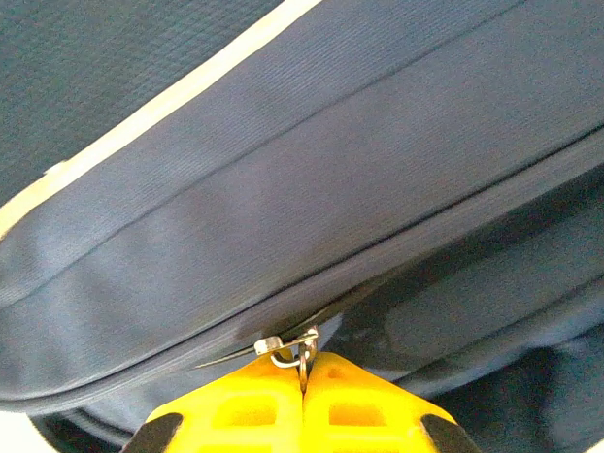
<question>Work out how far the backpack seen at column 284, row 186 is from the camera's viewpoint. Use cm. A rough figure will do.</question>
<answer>9</answer>
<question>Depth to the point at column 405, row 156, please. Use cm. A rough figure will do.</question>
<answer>9</answer>
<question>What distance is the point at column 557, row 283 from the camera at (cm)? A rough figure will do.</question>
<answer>11</answer>
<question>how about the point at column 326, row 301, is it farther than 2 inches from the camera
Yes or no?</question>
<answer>Yes</answer>
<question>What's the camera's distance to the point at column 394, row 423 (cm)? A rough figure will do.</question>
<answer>6</answer>
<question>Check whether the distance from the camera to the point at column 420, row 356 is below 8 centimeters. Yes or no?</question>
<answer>No</answer>
